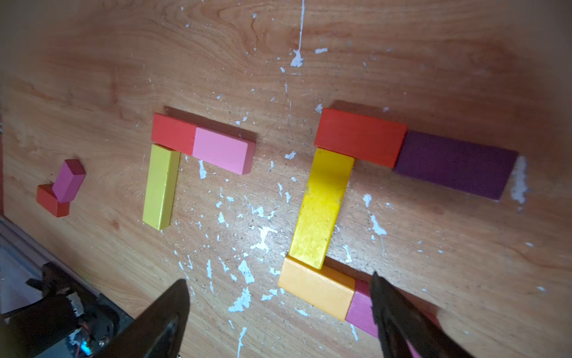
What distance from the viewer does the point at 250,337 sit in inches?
8.48

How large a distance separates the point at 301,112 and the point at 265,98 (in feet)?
0.123

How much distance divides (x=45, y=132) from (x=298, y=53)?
17.03 inches

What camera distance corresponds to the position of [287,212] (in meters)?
0.188

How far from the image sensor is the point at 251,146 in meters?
0.187

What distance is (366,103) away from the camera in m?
0.156

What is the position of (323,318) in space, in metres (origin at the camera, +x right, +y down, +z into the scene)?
(0.040, 0.123, 0.184)

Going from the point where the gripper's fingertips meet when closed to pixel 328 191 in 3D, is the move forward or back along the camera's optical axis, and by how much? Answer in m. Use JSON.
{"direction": "forward", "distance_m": 0.063}

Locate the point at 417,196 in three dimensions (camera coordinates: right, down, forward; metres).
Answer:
(0.103, 0.015, 0.149)

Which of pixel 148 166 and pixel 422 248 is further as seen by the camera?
pixel 148 166

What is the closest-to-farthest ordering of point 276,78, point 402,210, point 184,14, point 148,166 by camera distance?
point 402,210 < point 276,78 < point 184,14 < point 148,166

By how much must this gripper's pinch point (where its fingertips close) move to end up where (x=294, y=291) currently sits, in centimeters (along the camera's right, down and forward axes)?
(1.2, 4.5, 8.0)

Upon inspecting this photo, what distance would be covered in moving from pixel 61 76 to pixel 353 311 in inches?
18.74

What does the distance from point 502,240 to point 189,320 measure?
0.309 metres

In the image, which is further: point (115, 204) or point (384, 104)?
point (115, 204)

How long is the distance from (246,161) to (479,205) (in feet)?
0.582

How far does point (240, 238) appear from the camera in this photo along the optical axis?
0.210 m

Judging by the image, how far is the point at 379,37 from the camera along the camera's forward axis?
0.149 metres

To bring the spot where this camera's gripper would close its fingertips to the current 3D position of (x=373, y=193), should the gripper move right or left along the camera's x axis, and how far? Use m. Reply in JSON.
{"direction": "right", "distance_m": 0.074}

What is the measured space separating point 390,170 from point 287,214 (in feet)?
0.306

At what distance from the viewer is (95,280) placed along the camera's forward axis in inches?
12.35

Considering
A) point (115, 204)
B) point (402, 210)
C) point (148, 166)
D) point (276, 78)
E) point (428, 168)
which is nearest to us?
point (428, 168)

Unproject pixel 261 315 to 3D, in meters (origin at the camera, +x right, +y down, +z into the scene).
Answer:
(-0.019, 0.136, 0.208)

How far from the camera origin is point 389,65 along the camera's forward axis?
0.488 feet

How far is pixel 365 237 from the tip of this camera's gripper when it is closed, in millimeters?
99

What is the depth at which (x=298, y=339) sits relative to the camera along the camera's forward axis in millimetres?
195

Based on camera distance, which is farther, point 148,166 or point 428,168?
point 148,166
